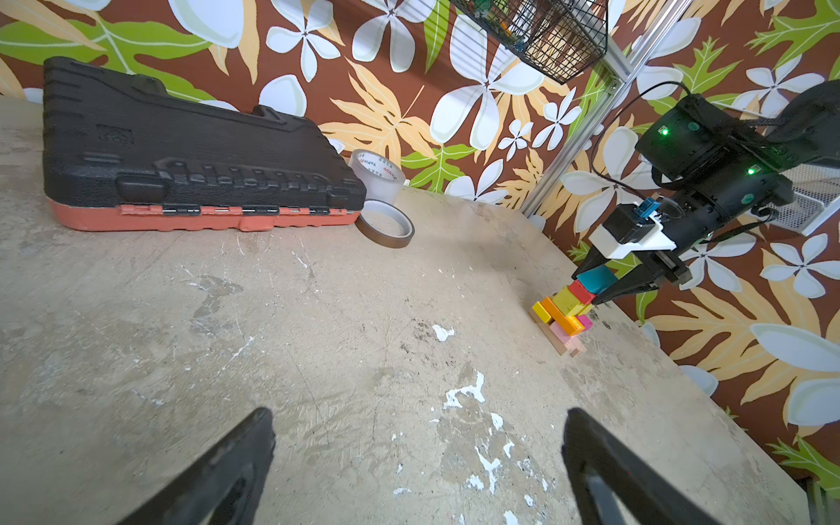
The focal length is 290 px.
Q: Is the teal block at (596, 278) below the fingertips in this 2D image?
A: no
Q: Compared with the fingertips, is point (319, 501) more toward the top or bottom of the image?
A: bottom
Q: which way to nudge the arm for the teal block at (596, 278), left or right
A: right
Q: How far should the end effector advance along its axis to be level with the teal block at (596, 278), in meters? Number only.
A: 0.275
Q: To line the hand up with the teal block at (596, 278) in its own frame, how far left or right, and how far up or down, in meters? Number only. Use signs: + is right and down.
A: [0.242, 0.109]
